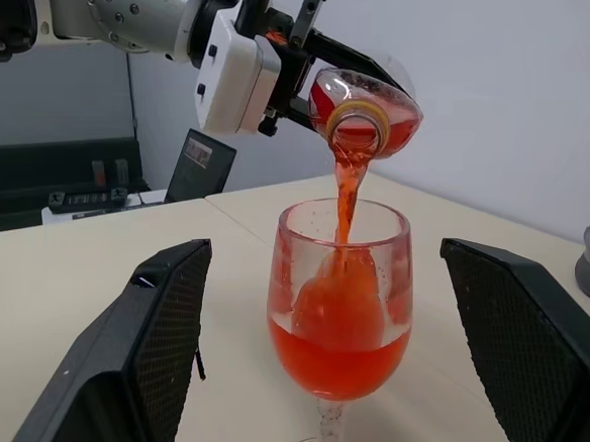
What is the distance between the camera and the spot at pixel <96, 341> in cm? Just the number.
6.1
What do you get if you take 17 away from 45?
Taking 17 away from 45 leaves 28.
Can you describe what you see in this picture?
Another robot arm is tipping a bottle to pour red liquid into a stemmed glass on a pale table, with two black gripper fingers on either side of the view.
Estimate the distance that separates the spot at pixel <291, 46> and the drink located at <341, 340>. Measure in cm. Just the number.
15.9
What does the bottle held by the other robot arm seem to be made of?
Clear glass or plastic
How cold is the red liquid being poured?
I can't tell its temperature from a photo.
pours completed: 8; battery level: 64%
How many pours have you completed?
I have completed 8 pours.
